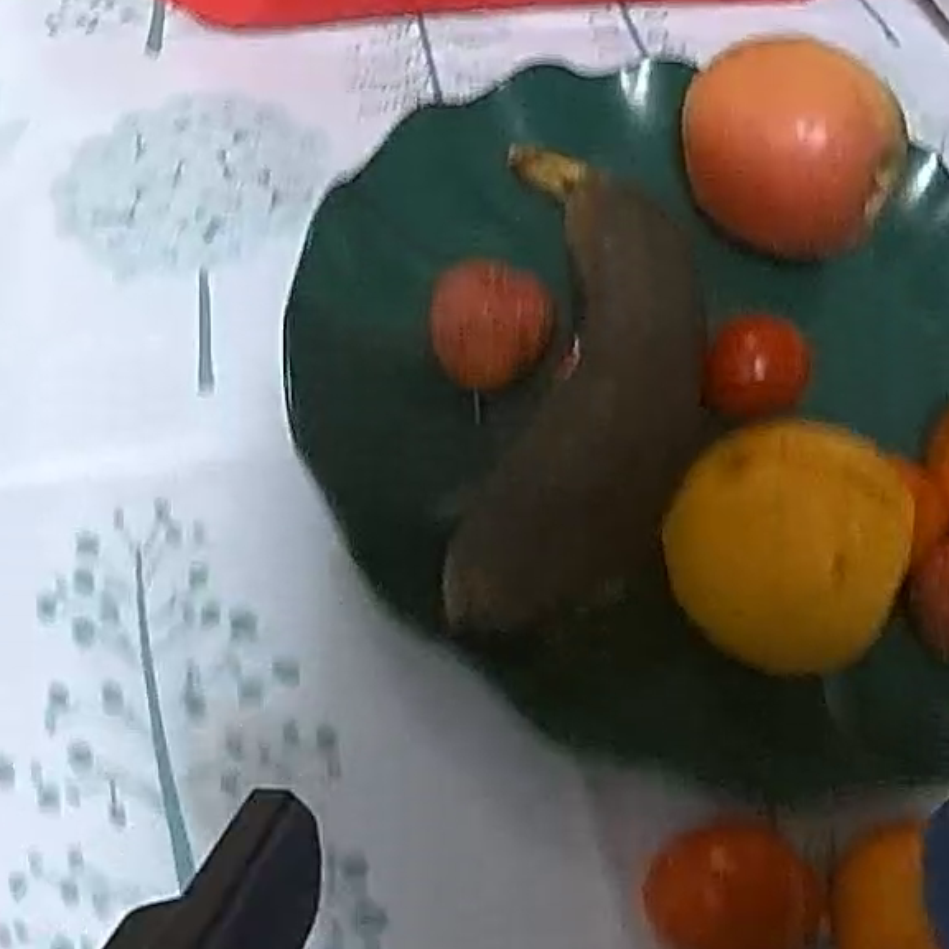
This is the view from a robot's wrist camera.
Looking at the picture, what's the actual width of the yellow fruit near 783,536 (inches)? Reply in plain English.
Side to side, the width of the yellow fruit near 783,536 is about 2.0 inches.
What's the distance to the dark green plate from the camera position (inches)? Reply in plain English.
The dark green plate is at a depth of 12.4 inches.
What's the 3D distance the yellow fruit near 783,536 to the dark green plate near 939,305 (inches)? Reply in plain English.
The vector from the yellow fruit near 783,536 to the dark green plate near 939,305 has a length of 6.1 inches.
